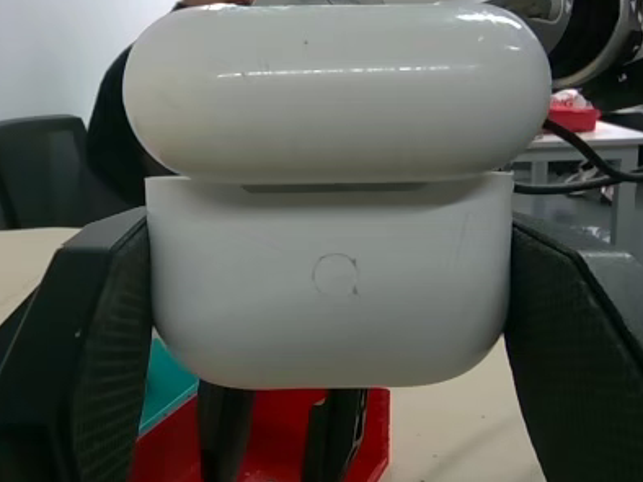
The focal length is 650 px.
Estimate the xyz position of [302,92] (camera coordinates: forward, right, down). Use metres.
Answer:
(0.075, -0.002, -0.018)

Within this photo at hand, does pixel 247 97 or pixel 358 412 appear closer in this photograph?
pixel 247 97

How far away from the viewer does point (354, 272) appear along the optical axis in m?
0.09

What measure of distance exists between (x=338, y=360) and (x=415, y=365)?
1.0 centimetres

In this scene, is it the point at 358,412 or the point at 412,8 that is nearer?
the point at 412,8

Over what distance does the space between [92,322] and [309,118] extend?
0.03 meters

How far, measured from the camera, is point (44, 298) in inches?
2.75

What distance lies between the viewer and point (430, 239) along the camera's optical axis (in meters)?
0.09

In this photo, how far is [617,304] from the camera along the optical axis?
0.07 meters

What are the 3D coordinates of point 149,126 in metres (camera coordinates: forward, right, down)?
(0.078, -0.021, -0.014)

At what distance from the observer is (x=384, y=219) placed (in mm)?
86

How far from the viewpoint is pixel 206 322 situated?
0.09 metres

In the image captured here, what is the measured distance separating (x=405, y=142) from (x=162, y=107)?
1.18 inches

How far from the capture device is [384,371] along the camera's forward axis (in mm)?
90

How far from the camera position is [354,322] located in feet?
0.28

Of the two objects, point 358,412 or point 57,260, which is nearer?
point 57,260

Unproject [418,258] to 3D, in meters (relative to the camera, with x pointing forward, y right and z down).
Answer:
(0.085, 0.013, 0.002)

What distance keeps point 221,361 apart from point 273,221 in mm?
21

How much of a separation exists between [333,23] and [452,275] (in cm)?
3.6

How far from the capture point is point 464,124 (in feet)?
0.25
